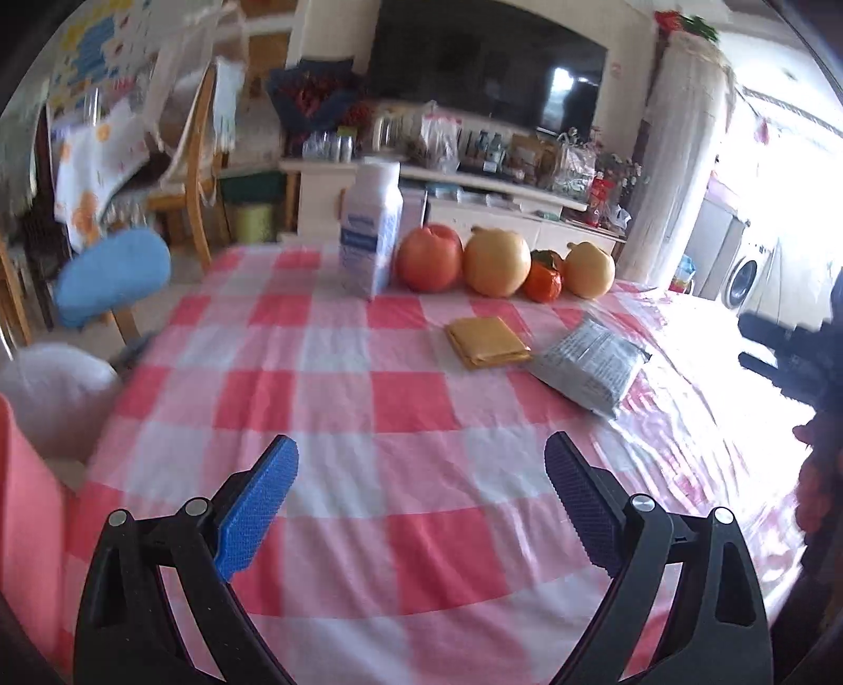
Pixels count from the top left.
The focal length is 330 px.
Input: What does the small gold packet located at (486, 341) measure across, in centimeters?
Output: 6 cm
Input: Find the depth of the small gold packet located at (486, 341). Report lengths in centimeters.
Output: 27 cm
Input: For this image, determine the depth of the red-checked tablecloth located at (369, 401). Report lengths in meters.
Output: 0.22 m
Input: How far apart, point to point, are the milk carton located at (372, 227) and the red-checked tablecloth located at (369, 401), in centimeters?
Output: 15 cm
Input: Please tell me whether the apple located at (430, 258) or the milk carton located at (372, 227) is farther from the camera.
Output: the apple
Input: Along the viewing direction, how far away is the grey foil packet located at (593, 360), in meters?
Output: 0.26 m
